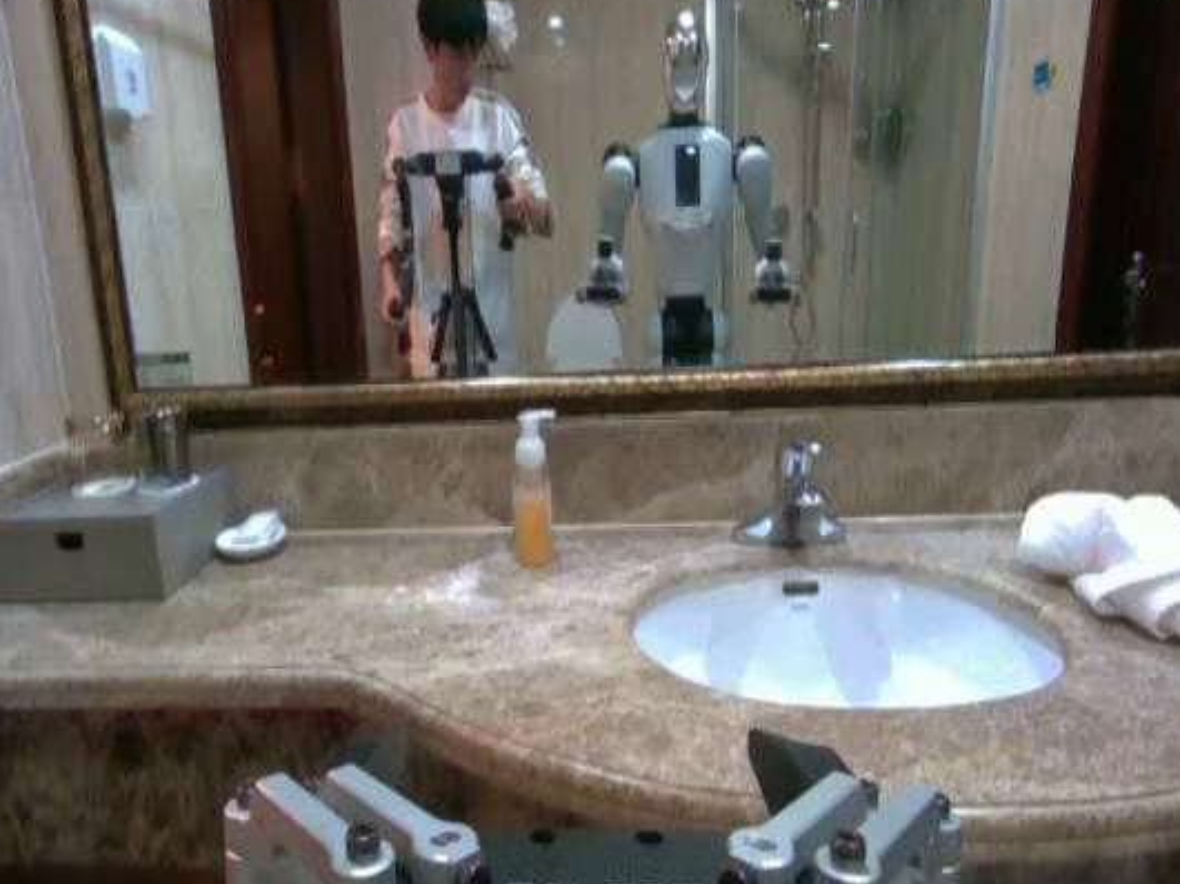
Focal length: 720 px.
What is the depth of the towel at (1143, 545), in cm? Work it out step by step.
Physical span ≈ 13.4 cm
Edge pixels: (1113, 617), (1164, 498)
Apparent span = √((1164 − 1113)² + (617 − 498)²) = 129 px
Distance from the camera = focal length × physical span ÷ apparent span = 720 × 13.4 ÷ 129 = 74.8 cm
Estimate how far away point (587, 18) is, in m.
2.949
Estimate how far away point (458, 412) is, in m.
1.043
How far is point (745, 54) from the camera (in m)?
2.918
